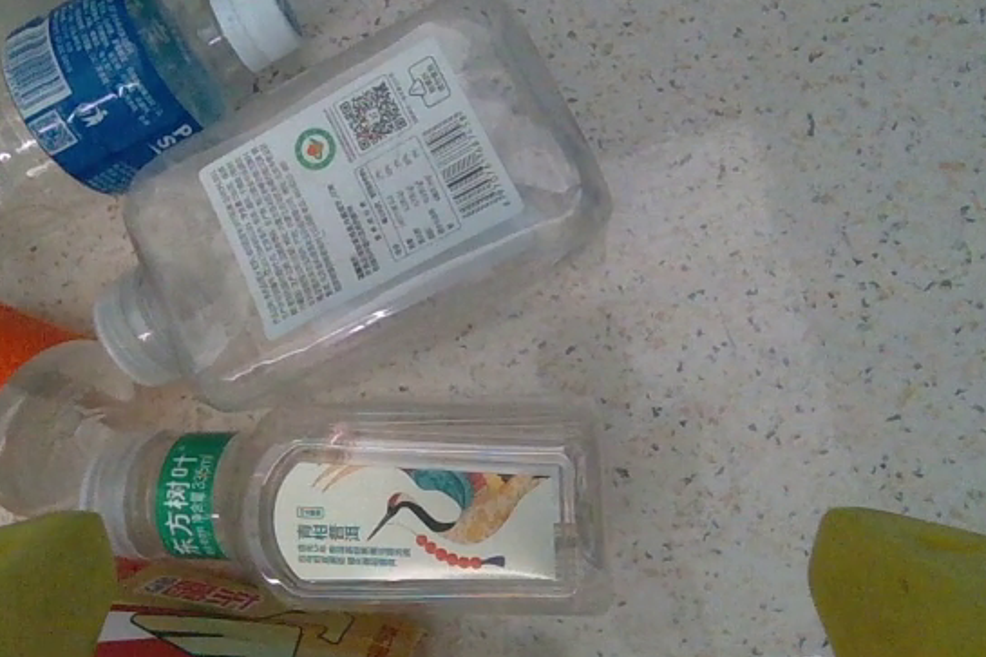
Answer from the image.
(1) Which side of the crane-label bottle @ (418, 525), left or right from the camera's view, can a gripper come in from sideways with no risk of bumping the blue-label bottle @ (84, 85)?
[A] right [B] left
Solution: A
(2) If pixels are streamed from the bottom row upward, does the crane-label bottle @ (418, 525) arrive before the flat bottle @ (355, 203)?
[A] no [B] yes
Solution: B
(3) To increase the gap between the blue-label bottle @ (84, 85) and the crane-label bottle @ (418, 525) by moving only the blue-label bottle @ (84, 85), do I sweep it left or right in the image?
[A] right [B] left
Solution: B
